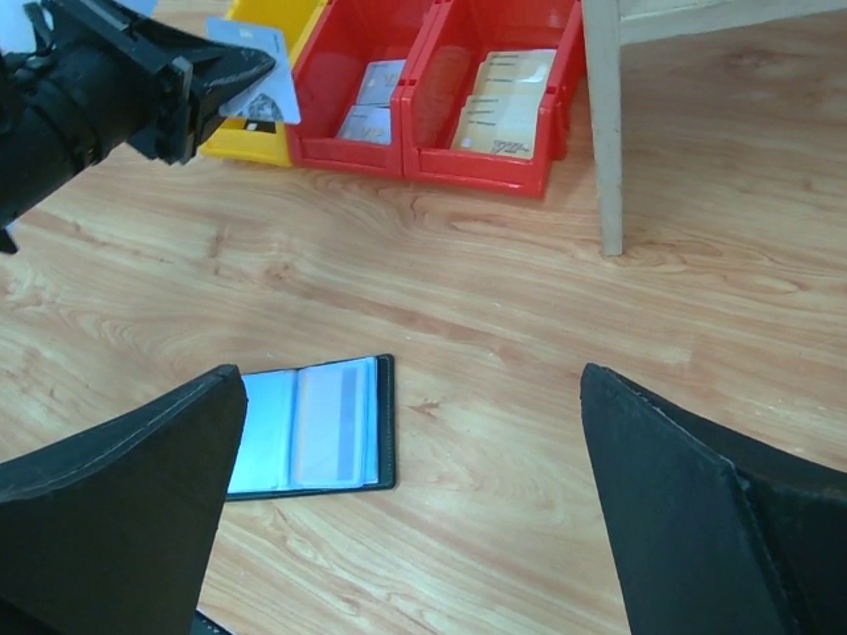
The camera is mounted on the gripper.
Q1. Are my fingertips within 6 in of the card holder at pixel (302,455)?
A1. Nope

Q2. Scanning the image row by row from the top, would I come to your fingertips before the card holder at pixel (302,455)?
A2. Yep

